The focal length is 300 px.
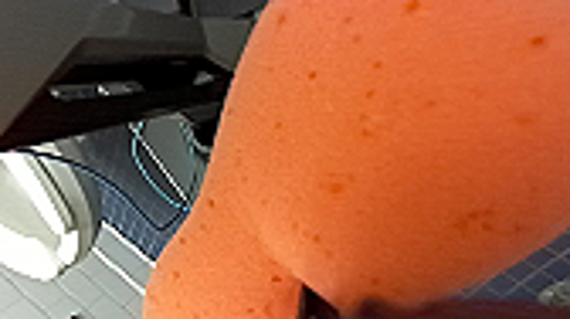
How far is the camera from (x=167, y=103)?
0.23 metres

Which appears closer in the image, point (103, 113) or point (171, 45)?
point (103, 113)

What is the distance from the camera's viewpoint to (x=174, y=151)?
20.57 inches

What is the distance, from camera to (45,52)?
0.512 ft

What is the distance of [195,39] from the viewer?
0.839 feet

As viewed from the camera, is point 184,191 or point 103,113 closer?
point 103,113

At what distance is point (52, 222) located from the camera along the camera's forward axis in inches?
22.45

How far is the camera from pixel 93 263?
104.5 centimetres

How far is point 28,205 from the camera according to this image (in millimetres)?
637

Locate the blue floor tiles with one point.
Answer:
(544, 263)

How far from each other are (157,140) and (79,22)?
0.38 metres

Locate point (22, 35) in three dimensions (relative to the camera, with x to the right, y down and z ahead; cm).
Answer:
(-12.9, -6.4, 14.8)

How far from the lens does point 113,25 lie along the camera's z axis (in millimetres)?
190

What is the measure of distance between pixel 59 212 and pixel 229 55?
0.49 m

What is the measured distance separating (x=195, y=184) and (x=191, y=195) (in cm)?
2.1

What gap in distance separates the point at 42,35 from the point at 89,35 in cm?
2.5

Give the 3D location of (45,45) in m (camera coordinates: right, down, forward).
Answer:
(-0.123, -0.062, 0.156)

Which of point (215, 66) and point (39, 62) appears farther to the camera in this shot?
point (215, 66)
